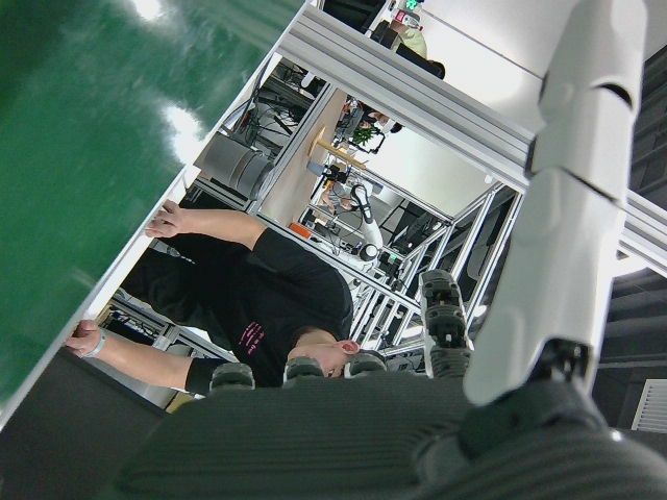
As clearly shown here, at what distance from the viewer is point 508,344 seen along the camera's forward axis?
74 millimetres

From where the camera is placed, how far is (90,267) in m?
0.225

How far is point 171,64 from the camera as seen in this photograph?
0.197 meters

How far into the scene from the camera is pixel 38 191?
6.36 inches

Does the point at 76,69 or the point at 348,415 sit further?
the point at 76,69

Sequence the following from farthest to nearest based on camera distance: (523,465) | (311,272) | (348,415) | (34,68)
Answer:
(311,272)
(34,68)
(348,415)
(523,465)

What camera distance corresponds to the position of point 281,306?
145.8 centimetres

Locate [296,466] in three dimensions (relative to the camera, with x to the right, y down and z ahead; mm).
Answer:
(-6, 34, 78)

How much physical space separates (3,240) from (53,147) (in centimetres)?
3.5

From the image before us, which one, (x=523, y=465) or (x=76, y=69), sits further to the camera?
(x=76, y=69)

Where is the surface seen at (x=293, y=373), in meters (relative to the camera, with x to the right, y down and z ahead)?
(-0.016, 0.046, 0.184)

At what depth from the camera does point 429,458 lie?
78 mm

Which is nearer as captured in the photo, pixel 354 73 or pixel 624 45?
pixel 624 45

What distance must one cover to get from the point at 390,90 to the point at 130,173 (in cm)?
38.7

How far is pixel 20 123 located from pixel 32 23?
0.093 ft

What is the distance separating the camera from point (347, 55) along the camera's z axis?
0.536m

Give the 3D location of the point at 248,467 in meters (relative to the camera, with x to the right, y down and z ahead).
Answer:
(-0.014, 0.035, 0.079)

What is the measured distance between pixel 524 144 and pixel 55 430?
0.557 m

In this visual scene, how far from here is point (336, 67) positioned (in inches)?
21.13

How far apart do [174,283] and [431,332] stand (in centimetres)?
144.9

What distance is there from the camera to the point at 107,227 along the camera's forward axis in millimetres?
221

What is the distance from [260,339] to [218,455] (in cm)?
140.8

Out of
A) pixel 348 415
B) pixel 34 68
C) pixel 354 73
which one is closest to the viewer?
pixel 348 415
